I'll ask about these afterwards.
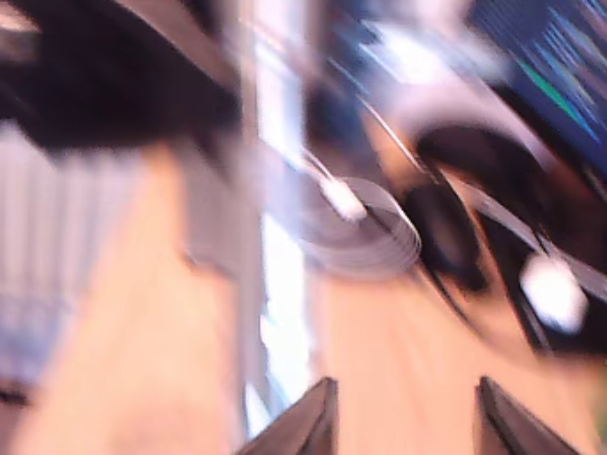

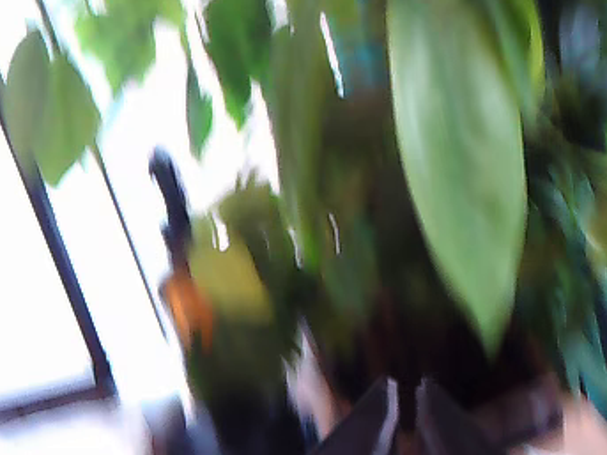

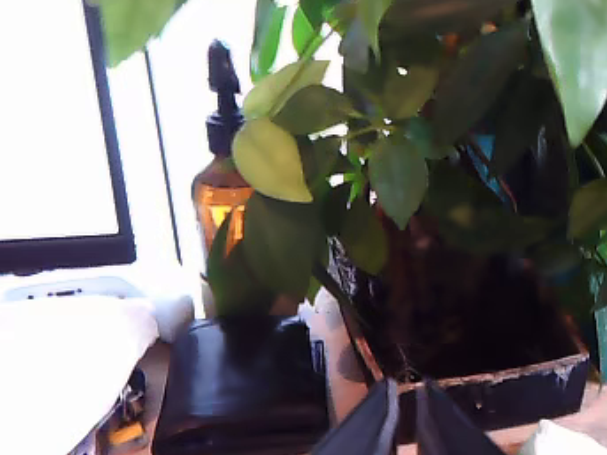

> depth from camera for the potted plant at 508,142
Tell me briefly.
It's roughly 0.396 m from the lens.
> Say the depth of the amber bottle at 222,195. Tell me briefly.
Maybe 0.497 m.
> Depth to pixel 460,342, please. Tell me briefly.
Maybe 0.497 m.
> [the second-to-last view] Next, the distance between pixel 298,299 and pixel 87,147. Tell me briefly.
Somewhere around 0.136 m.
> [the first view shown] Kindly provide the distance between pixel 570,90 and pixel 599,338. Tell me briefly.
I get 0.238 m.
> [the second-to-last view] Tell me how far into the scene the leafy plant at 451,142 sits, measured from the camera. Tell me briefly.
0.195 m, roughly.
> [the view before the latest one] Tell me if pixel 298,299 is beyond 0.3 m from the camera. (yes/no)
yes
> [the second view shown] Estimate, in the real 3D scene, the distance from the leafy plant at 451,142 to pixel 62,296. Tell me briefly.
About 0.280 m, straight-line.
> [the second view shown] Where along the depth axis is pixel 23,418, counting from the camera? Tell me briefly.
Around 0.441 m.
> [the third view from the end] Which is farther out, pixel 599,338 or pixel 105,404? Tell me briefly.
Pixel 599,338 is the farther one.
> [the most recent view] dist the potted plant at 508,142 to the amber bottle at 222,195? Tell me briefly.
About 0.184 m, straight-line.
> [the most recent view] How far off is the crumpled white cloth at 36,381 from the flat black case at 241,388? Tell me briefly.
0.109 m
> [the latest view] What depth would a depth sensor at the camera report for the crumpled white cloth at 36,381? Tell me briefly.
0.454 m, roughly.
